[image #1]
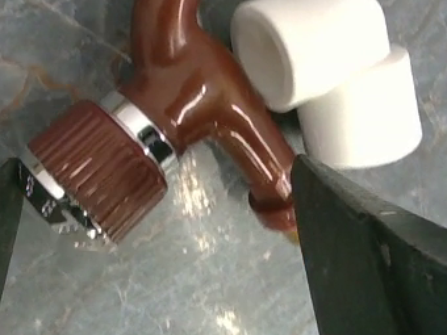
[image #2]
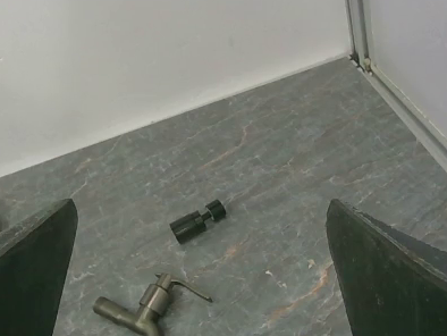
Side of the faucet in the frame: left.
